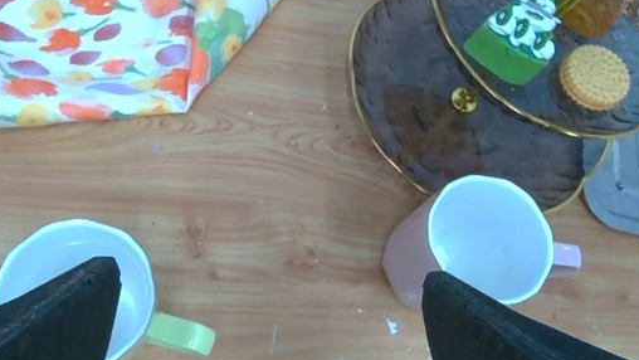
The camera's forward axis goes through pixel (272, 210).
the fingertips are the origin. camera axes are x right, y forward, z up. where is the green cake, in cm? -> (15.0, 19.3, 12.4)
